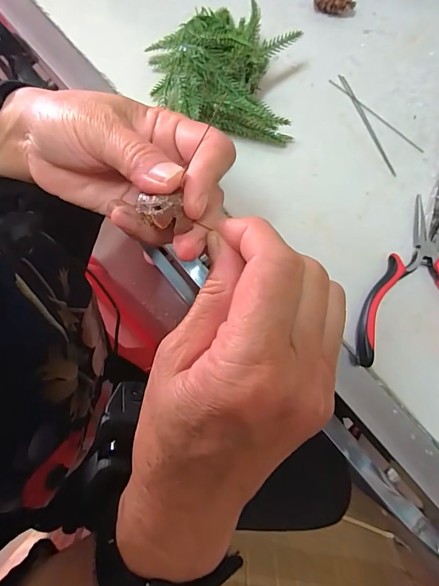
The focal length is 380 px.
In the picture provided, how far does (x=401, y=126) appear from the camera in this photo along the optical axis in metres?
0.32

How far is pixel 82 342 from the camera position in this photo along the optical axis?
357 mm

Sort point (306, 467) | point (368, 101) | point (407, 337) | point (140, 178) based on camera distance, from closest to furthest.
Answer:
point (140, 178) < point (407, 337) < point (368, 101) < point (306, 467)

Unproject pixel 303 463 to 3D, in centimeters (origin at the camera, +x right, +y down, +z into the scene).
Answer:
(12.4, 25.1, 59.3)

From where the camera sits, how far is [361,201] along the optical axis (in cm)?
31.1

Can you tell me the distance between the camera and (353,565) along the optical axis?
0.64 meters

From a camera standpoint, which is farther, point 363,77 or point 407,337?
point 363,77

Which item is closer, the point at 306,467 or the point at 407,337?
the point at 407,337

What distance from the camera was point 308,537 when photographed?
670mm

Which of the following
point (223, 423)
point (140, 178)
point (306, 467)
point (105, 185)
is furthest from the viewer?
point (306, 467)

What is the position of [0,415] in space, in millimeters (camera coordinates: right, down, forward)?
(-149, 82, 258)

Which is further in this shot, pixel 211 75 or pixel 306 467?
pixel 306 467

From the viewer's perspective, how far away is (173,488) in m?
0.15

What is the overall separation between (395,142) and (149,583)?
340mm

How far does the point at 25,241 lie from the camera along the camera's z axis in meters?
0.24

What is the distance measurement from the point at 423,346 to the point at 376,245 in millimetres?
84

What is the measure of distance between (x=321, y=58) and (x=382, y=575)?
74.0cm

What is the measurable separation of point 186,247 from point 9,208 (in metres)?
0.15

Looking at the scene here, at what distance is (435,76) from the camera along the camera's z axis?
12.93 inches

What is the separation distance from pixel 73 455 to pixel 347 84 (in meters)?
0.40

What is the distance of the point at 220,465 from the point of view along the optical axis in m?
0.14

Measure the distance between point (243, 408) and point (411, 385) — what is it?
216 millimetres

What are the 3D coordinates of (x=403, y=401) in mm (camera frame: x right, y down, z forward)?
(133, 77, 289)
